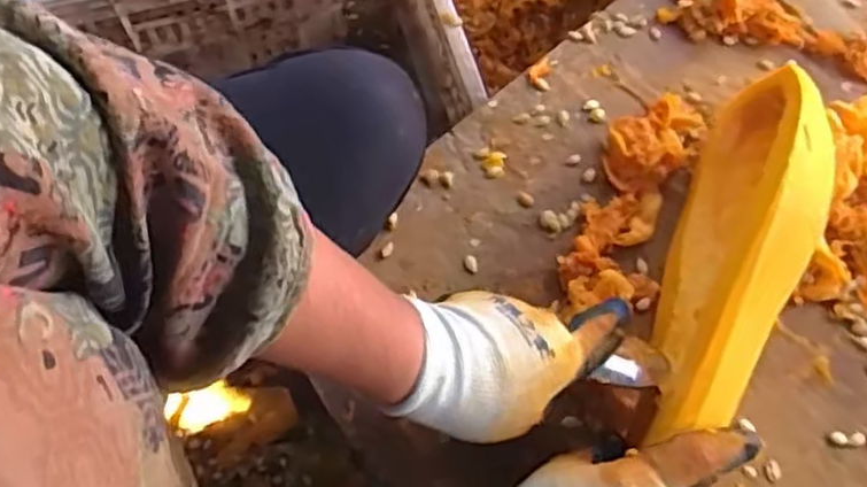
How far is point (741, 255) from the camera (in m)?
0.461
